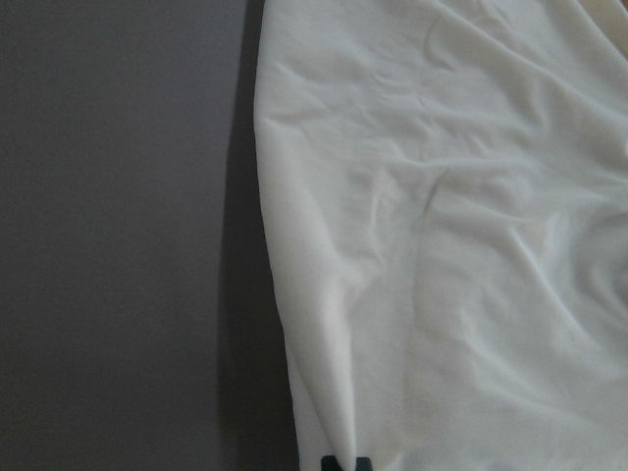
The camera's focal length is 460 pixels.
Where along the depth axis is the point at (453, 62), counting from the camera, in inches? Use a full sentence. The z-distance from the camera to the point at (453, 62) is 8.6 inches.
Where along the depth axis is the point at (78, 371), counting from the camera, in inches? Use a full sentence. The z-distance from the camera to the point at (78, 371) is 5.8 inches.
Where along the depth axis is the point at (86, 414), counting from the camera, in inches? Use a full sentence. The z-distance from the camera to the point at (86, 414) is 5.8 inches.
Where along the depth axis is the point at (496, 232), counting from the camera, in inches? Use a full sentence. The z-distance from the camera to the point at (496, 232) is 8.3 inches.
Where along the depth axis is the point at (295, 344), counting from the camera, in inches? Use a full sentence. The z-distance from the camera to the point at (295, 344) is 6.3 inches.
